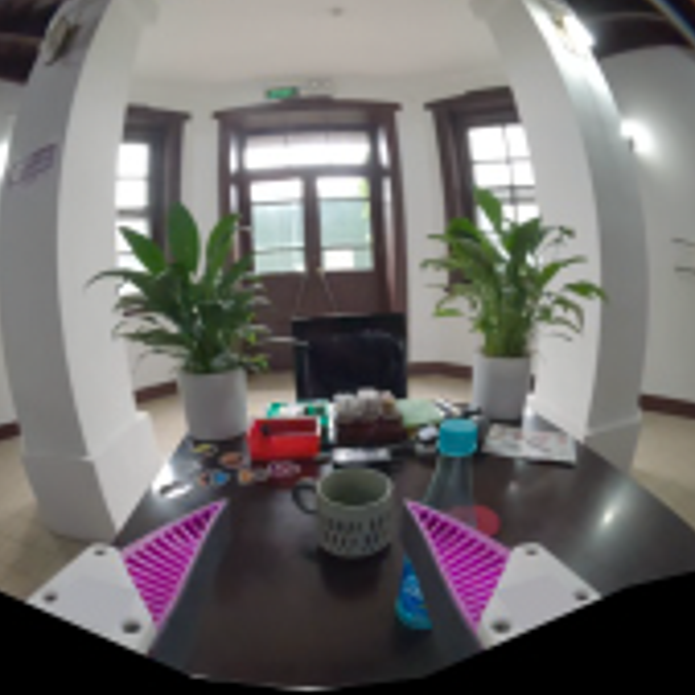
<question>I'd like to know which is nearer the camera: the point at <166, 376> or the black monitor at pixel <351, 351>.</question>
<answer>The black monitor at pixel <351, 351>.</answer>
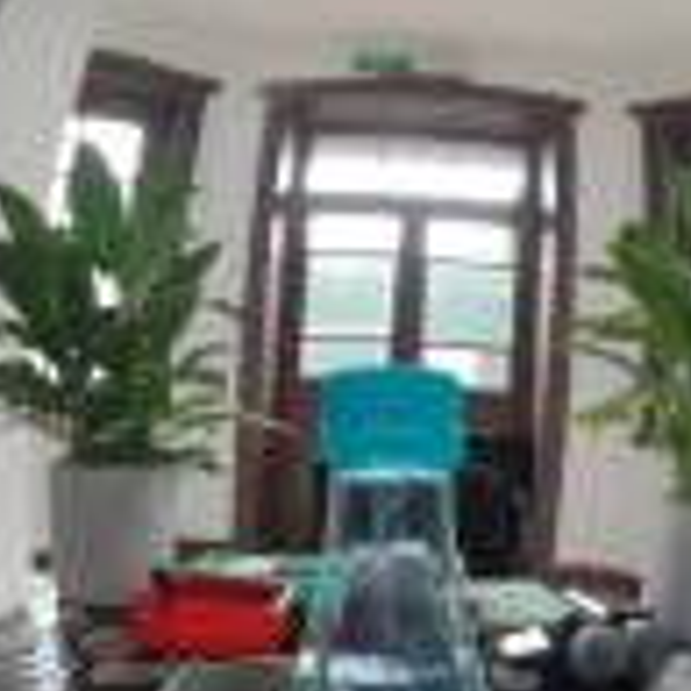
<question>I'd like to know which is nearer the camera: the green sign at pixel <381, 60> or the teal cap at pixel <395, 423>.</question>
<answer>The teal cap.</answer>
